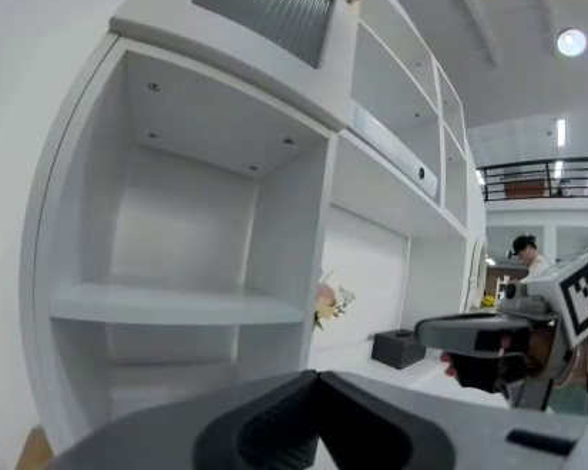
What's the camera depth reading for pixel (437, 326)? Use m. 0.154 m
Depth estimate for pixel (393, 294), please. Use m. 0.768 m
Is pixel (316, 147) nearer to the camera than pixel (335, 328), or the other way round? pixel (316, 147)
How much distance separates the camera from pixel (416, 120)? Use m. 0.592 m
How far is pixel (131, 207) from me, looking through this camera? Use m. 0.355 m
Please determine how far apart pixel (278, 150) and pixel (131, 207) are. Use m. 0.282 m
the camera and pixel (278, 150) more than 0.1 m apart? yes
Pixel (393, 294) is how far from pixel (416, 120)? Use m. 0.635 m
